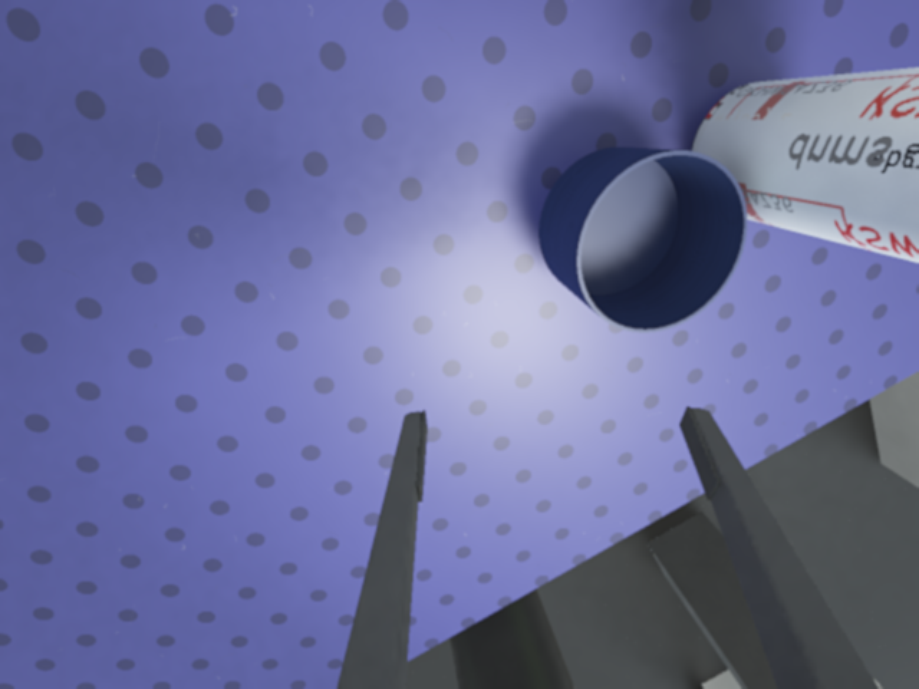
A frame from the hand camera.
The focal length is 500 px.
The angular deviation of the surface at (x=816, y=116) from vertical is 0 deg.
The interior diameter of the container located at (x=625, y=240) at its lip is 64 millimetres.
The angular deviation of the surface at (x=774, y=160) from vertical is 0 deg.
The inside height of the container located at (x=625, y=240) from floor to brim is 42 millimetres.
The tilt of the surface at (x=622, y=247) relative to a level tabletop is 0 deg.
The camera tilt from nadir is 26 deg.
